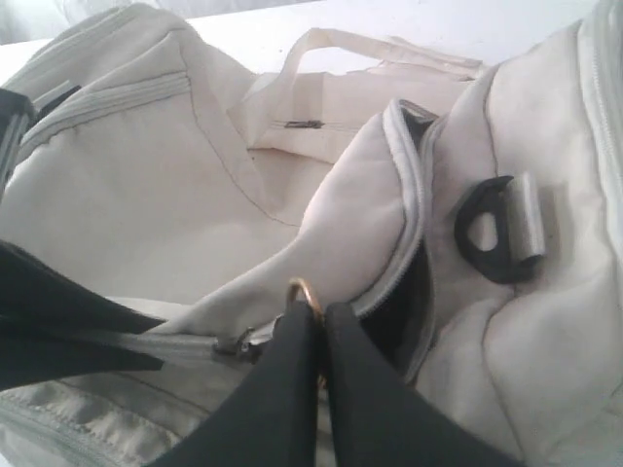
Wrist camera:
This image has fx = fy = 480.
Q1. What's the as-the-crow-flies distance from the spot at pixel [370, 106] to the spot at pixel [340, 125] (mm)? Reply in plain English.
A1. ~30 mm

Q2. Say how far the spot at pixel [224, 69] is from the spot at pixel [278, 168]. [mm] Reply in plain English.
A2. roughly 112 mm

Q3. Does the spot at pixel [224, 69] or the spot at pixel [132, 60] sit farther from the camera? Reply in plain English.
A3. I'd go with the spot at pixel [224, 69].

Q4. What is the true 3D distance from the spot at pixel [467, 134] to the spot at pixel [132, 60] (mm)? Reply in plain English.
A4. 249 mm

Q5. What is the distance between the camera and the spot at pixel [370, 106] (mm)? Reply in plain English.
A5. It's roughly 409 mm from the lens.

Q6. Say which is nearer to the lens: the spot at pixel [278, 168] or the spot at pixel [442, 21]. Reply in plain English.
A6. The spot at pixel [278, 168] sits closer.

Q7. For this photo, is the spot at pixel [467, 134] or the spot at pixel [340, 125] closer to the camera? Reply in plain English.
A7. Should be the spot at pixel [467, 134].

